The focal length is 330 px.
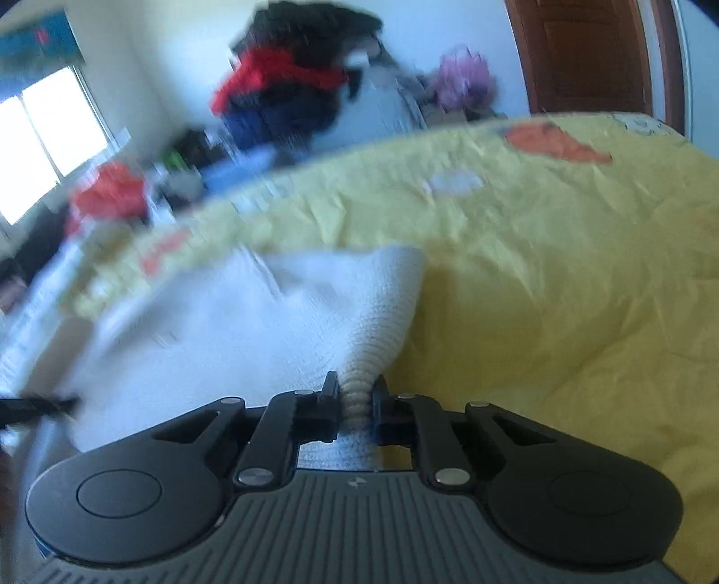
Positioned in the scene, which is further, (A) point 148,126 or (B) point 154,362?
(A) point 148,126

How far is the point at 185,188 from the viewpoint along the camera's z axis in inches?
29.22

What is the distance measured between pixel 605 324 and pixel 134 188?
3.575 feet

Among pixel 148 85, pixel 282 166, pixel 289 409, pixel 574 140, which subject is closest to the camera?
pixel 289 409

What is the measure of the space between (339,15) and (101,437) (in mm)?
2074

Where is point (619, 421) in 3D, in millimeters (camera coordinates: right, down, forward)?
(125, 57, 113)

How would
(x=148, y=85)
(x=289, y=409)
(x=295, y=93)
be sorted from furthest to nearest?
(x=148, y=85) > (x=295, y=93) > (x=289, y=409)

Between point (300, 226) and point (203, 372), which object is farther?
point (300, 226)

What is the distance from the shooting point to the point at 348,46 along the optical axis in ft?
4.501

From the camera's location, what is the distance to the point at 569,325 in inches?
6.33

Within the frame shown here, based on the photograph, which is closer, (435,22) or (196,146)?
(435,22)

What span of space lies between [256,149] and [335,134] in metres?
0.387

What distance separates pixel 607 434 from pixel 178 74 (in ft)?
9.915

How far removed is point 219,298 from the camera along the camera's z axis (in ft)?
1.012

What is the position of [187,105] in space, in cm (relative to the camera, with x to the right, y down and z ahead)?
(-135.1, -158.4, 215.9)

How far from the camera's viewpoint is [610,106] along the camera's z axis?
1343mm

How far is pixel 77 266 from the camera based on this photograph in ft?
1.760

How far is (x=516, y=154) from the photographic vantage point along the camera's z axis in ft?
1.070

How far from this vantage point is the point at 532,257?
0.208 metres

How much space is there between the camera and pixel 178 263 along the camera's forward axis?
425 mm

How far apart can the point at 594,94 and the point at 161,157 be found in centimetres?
308.2

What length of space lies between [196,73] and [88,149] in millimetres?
1003

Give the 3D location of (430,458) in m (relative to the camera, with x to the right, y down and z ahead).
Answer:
(0.016, 0.032, 0.062)
